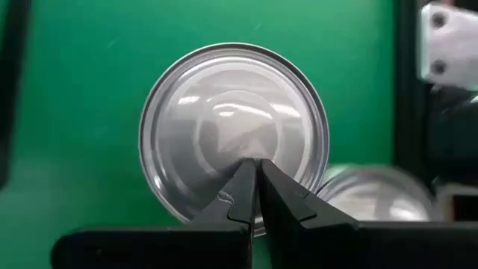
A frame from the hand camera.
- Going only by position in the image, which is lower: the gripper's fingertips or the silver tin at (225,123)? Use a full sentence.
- The gripper's fingertips are lower in the image.
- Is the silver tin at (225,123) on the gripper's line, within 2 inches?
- Yep.
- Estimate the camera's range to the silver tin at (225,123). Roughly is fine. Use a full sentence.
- The camera's distance to the silver tin at (225,123) comes out to 4 inches.
